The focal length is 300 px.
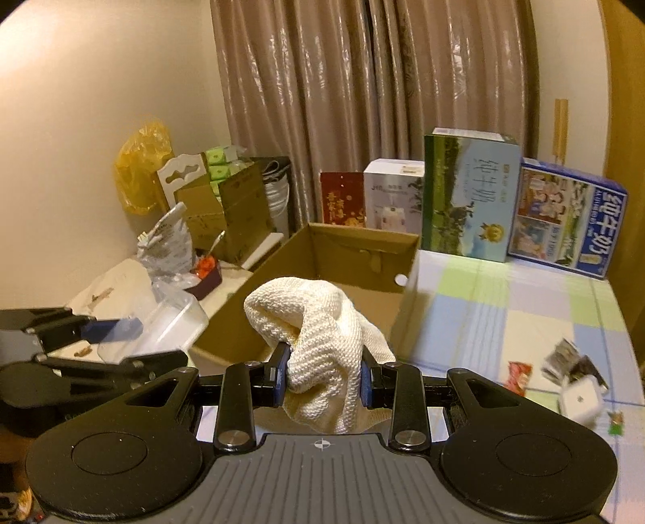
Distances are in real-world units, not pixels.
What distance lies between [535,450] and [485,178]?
23.90 inches

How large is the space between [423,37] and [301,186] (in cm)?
112.4

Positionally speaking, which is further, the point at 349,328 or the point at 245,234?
the point at 245,234

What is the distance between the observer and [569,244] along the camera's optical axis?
514 mm

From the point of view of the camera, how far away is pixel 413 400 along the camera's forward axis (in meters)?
0.07

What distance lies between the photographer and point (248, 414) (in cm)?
6.7

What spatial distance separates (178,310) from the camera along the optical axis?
21.8 centimetres

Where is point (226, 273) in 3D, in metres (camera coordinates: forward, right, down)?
(1.235, -0.400, -0.026)

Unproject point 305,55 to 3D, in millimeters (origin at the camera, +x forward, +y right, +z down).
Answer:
(1321, -87, -1232)

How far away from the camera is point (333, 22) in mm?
1177

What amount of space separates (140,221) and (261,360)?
4.928ft

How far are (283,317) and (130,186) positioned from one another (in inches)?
62.77

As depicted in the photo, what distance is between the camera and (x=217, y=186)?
1.16m

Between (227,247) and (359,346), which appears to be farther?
(227,247)

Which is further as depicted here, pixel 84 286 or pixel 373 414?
pixel 84 286

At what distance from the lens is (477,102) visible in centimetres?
112.2

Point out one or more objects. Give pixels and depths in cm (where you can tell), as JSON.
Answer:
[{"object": "red scrap", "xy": [518, 375], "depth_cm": 35.6}, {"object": "white cube", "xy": [581, 403]}, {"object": "bunched white knitted cloth", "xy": [319, 335], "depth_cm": 12.2}]

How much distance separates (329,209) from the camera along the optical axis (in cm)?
73.4
